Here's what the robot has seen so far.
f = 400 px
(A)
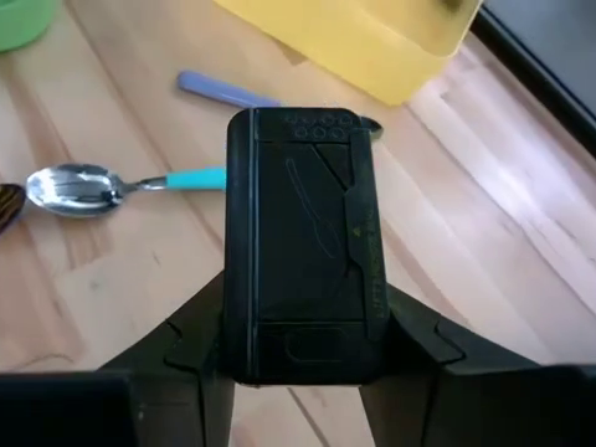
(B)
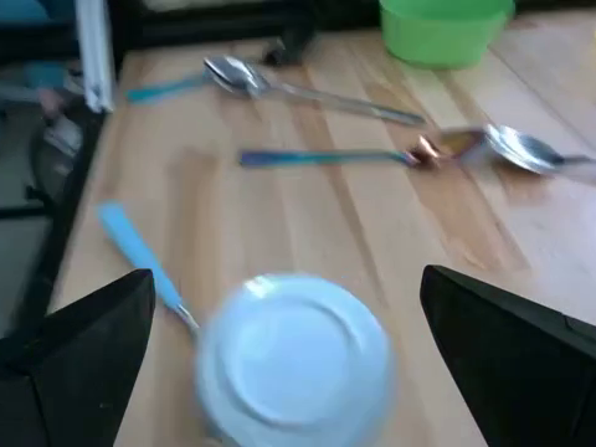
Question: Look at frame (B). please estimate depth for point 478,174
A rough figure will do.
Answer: Approximately 30 cm

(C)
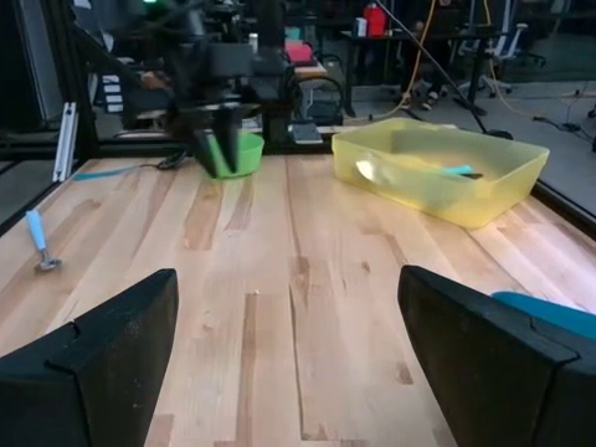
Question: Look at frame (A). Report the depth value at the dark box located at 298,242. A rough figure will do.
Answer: Approximately 9 cm

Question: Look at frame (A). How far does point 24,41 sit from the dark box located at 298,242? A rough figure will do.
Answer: Approximately 32 cm

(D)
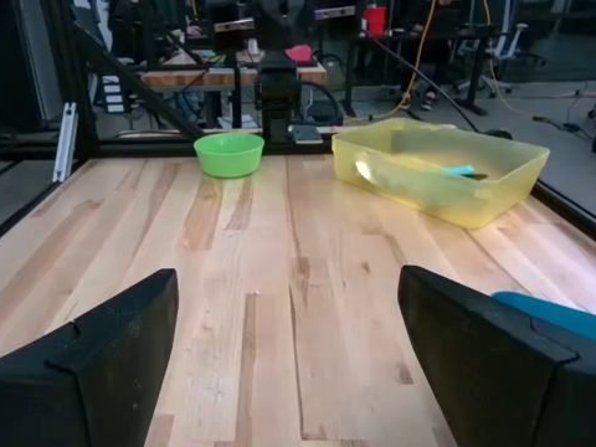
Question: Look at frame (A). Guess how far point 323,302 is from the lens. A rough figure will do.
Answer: Approximately 8 cm

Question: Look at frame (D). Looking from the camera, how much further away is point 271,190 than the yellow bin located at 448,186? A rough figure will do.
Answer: Approximately 10 cm

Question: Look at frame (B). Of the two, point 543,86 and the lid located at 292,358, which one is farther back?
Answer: Point 543,86

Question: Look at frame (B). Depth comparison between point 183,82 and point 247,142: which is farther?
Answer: Point 183,82

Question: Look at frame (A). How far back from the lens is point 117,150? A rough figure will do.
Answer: Approximately 28 cm

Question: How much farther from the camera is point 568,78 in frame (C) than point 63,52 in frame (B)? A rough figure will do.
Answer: 437 cm

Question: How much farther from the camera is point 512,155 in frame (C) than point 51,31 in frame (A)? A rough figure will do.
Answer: 31 cm

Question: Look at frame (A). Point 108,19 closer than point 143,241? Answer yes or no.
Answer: No

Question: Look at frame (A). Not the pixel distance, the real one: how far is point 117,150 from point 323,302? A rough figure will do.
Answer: Approximately 24 cm

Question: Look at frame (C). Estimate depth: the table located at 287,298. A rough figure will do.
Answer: Approximately 40 cm

